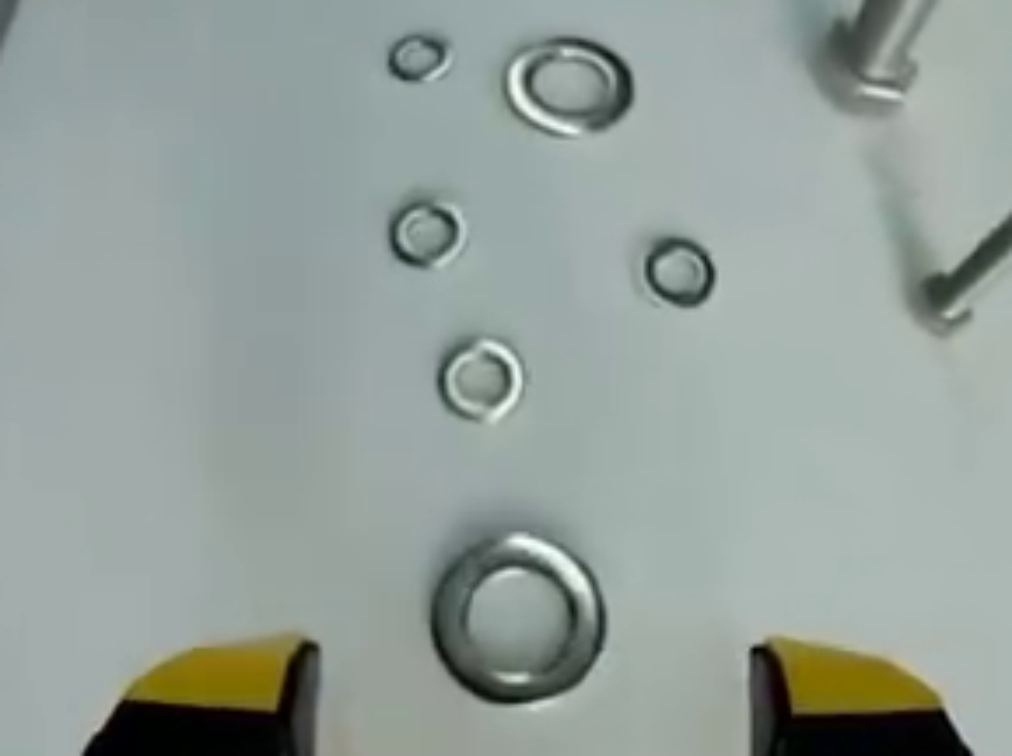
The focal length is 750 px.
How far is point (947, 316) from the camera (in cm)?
16.1
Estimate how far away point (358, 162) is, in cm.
18.6
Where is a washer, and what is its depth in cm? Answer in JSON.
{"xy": [523, 554], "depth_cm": 14.7}
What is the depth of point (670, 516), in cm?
14.9
